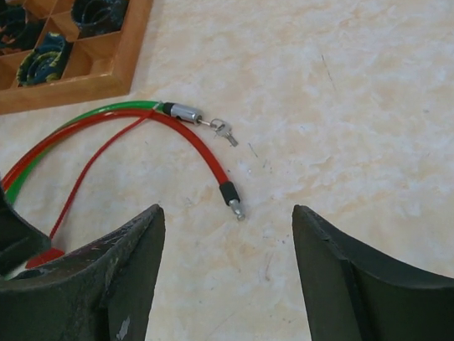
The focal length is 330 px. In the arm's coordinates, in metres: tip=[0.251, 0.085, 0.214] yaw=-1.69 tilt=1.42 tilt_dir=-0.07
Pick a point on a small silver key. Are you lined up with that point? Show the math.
Small silver key: pixel (223, 127)
Going straight down, the gripper lands at: (288, 291)
Error right in the image: about -0.069 m
Error up in the image: about 0.203 m
Image right, in the arm's axes = (cos(yaw), sin(yaw)) = (cos(-1.69), sin(-1.69)) = (-0.119, -0.993)
Image up, in the arm's axes = (-sin(yaw), cos(yaw)) = (0.993, -0.119)
Move = error right * image right + error up * image up = -0.069 * (-0.119, -0.993) + 0.203 * (0.993, -0.119) = (0.210, 0.044) m
Goal = tip + move = (0.251, 0.085) + (0.210, 0.044) = (0.461, 0.129) m
Length of the move = sqrt(0.210^2 + 0.044^2) = 0.215 m
Lined up (within 0.02 m)? 0.215 >= 0.02, so no
